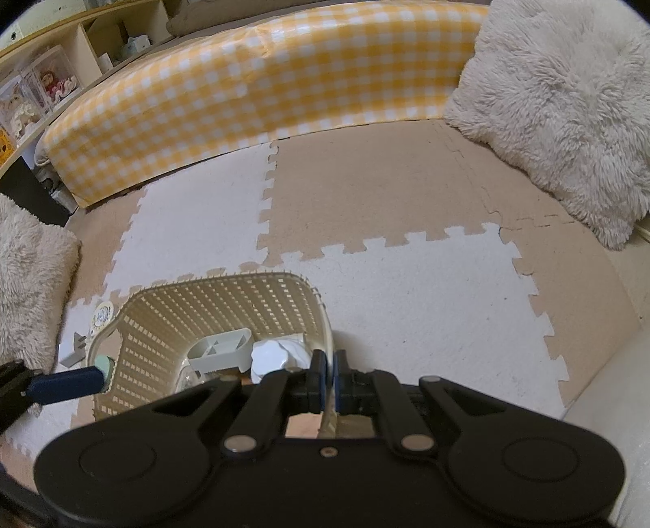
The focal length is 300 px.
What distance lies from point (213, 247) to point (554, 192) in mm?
474

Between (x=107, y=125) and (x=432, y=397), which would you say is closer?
(x=432, y=397)

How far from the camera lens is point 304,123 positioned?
49.0 centimetres

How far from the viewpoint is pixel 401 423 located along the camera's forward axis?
0.208 ft

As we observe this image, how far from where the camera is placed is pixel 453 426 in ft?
0.20

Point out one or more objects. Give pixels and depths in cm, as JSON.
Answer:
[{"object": "mint-green disc", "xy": [104, 364], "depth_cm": 29.2}]

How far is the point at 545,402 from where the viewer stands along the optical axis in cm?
20.3

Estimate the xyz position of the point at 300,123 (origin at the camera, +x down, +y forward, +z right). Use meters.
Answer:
(-0.283, 0.488, -0.057)

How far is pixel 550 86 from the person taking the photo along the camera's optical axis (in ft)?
0.78

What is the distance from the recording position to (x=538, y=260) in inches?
11.13

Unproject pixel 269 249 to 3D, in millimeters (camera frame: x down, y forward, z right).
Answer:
(-39, 358, -76)

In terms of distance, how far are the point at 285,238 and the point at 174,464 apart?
33.1cm

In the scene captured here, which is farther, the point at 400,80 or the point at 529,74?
the point at 400,80

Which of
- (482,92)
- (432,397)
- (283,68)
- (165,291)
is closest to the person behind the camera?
(432,397)

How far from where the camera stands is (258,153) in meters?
0.50

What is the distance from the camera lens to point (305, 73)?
15.42 inches

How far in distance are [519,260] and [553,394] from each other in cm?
15.0

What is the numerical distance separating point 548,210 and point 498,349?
0.720 feet
